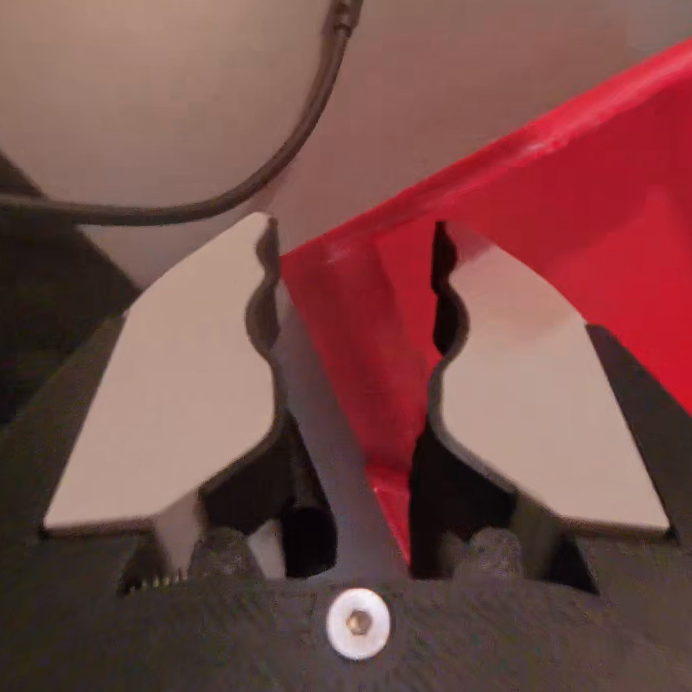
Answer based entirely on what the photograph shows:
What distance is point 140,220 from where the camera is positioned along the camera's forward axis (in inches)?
4.68

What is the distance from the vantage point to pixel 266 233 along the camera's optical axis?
0.382ft

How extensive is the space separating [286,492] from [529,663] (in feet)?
0.131

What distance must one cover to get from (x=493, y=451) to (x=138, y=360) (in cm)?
5.5

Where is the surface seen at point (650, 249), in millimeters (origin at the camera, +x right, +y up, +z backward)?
(158, 51, -267)

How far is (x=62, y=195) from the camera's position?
0.135 metres

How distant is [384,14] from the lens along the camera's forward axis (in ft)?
0.615

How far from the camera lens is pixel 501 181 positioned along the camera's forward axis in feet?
0.695

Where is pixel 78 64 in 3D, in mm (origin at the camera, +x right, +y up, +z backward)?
(-72, 76, -135)

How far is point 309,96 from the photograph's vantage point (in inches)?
6.75

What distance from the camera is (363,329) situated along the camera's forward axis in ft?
0.436

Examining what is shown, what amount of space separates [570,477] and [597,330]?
0.107 feet

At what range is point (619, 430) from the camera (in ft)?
0.249

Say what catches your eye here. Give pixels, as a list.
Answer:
- thin black cable [273, 166]

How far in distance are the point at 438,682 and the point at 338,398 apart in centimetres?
11.3
